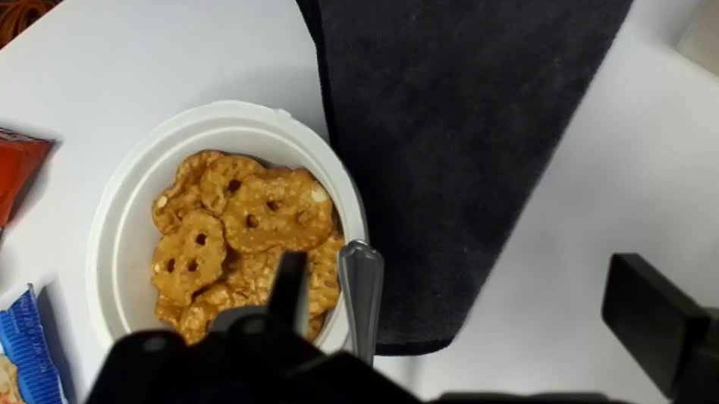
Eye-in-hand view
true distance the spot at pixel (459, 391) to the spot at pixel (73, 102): 13 inches.
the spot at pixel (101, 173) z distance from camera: 15 inches.
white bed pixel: Can't see any white bed.
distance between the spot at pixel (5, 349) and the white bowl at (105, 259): 5 inches.
